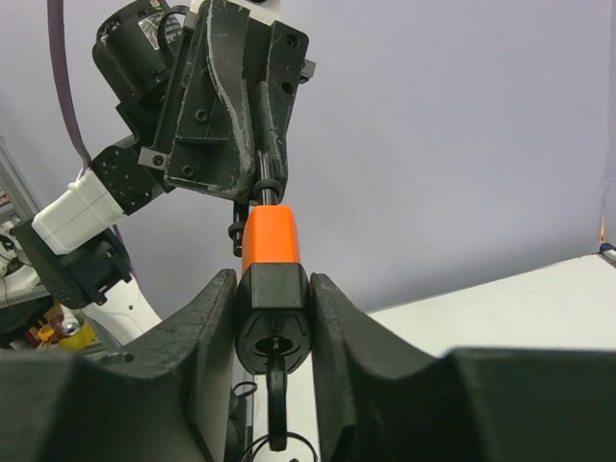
Question: which is deeper the black key at pixel (275,396) or point (474,118)
Answer: point (474,118)

Question: which is deeper point (25,328) or point (527,118)
Answer: point (25,328)

Question: which is deeper point (445,190) or point (3,328)
Answer: point (3,328)

Question: which is deeper point (556,218) or point (113,275)
Answer: point (556,218)

Question: If I drew a straight line from point (25,328) to the black key at pixel (275,396), how long would it be?
Answer: 191.8 centimeters

Question: Between point (3,328) and point (527,118), what's the distance?
Answer: 188.0 centimeters

